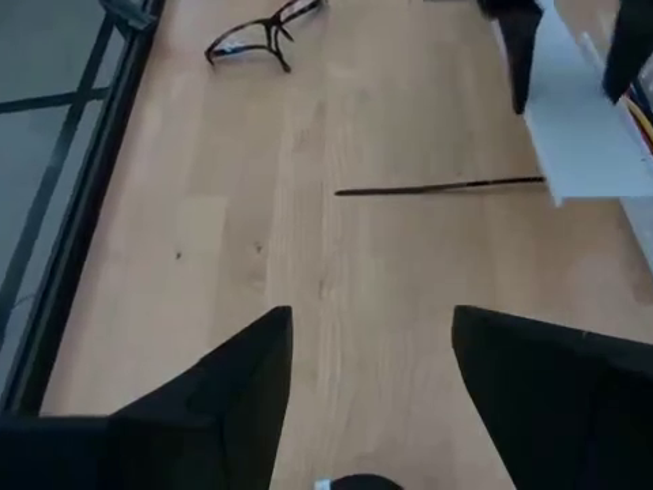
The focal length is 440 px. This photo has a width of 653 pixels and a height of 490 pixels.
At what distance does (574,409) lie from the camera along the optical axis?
0.067 metres

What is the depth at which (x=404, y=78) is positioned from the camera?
1.370 ft

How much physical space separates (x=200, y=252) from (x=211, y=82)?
202 millimetres

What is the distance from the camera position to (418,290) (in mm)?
318

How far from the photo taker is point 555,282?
0.301 metres

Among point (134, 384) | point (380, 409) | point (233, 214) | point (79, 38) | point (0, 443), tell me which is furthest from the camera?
point (79, 38)

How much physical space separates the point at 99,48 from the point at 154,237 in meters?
2.073

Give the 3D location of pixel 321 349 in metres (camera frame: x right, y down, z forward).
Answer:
(-0.003, 0.074, 0.313)

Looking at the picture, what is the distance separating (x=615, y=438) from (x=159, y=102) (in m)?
0.495

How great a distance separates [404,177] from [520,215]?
96 mm

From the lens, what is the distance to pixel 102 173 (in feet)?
1.399

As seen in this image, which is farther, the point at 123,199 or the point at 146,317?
the point at 123,199

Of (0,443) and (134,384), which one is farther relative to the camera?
(134,384)

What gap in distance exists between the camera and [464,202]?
344mm

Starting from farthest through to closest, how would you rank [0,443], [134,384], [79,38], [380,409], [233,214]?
[79,38], [233,214], [134,384], [380,409], [0,443]

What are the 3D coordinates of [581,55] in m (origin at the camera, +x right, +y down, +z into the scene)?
(0.172, -0.128, 0.290)

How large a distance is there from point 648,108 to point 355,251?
0.260 metres

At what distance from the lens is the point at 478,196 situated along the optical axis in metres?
0.344

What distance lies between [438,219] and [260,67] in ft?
0.850

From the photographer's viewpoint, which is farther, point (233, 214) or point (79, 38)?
point (79, 38)

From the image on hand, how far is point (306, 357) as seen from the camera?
312 millimetres

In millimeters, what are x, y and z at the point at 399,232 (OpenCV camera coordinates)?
(57, -10, 343)

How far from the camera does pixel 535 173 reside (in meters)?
0.344
